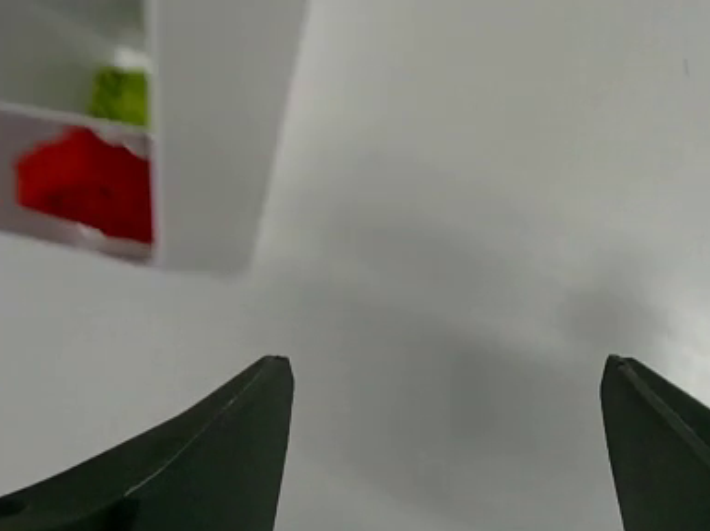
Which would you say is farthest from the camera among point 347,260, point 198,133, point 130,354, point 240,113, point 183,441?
point 130,354

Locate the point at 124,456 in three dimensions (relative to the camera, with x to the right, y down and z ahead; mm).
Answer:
(-29, 25, 98)

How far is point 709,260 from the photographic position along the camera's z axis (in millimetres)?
278

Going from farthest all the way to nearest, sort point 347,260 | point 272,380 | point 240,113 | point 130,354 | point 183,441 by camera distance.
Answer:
1. point 130,354
2. point 347,260
3. point 240,113
4. point 272,380
5. point 183,441

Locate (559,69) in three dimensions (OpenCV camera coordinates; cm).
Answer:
(8.8, -8.5, 30.4)

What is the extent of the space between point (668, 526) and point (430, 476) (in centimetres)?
21.7

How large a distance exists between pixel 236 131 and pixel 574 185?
14.2cm

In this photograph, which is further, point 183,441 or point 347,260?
point 347,260

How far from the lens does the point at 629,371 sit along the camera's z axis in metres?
0.127

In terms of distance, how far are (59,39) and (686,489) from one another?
0.324 m

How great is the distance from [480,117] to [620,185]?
0.068 meters

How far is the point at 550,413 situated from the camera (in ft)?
0.967

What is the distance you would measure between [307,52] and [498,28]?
0.294 ft

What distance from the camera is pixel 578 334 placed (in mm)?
293

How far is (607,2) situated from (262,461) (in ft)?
0.841

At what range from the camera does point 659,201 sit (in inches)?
11.28

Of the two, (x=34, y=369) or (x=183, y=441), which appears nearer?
(x=183, y=441)

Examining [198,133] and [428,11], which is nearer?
[198,133]

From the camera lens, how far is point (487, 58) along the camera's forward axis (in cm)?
31.5

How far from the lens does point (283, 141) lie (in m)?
0.343

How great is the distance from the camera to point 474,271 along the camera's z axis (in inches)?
12.18

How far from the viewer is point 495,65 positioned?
0.313m

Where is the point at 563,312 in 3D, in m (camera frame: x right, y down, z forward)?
(0.087, 0.020, 0.296)
